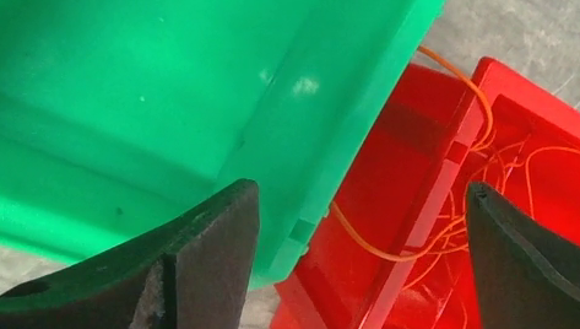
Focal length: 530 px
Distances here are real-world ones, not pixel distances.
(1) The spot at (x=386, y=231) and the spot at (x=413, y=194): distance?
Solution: 0.7 inches.
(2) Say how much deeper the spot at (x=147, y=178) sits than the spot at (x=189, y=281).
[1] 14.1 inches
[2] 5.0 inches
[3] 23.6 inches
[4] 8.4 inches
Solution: 2
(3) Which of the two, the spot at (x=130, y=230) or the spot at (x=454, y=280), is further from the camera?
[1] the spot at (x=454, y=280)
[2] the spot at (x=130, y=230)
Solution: 1
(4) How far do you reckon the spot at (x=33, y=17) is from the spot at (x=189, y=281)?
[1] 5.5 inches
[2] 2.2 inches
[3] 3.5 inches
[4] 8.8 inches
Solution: 1
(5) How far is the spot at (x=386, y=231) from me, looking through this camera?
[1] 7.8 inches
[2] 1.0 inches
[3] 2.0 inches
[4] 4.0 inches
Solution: 1
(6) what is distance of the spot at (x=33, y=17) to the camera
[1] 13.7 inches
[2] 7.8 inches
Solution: 2
